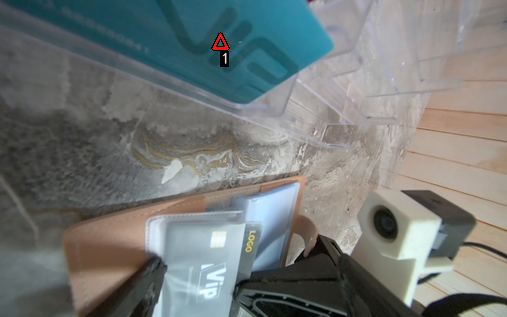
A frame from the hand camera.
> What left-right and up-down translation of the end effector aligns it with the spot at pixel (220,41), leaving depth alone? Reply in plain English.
Centering the claw on the spot at pixel (220,41) means moving it 0.3 inches left and 3.7 inches up.
